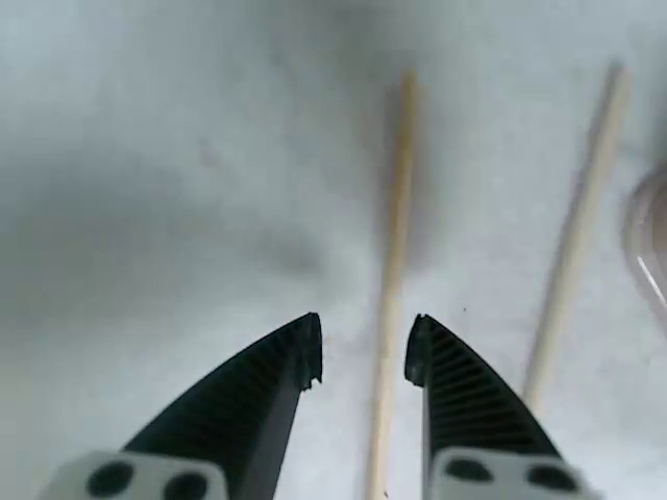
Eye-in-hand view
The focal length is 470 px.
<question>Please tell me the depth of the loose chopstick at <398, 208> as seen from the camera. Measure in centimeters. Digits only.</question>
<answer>16.3</answer>
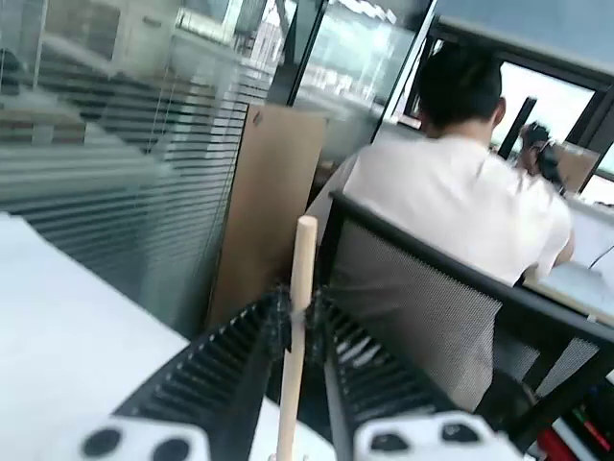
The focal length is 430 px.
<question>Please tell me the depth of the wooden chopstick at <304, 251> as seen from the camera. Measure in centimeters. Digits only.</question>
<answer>12.8</answer>
